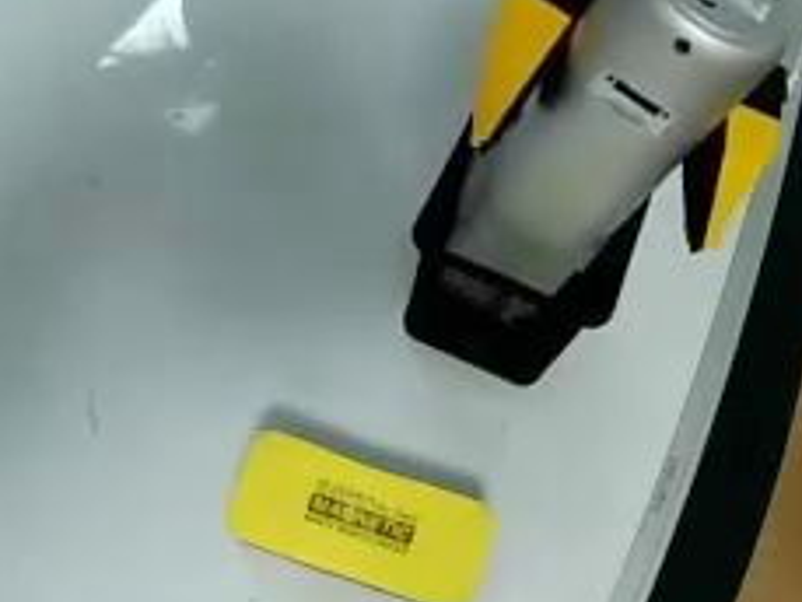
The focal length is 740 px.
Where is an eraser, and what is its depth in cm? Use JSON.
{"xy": [358, 519], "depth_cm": 30.2}
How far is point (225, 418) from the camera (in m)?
0.331
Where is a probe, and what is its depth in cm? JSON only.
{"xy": [656, 47], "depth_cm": 16.2}
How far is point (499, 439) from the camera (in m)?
0.350
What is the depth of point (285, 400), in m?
0.338
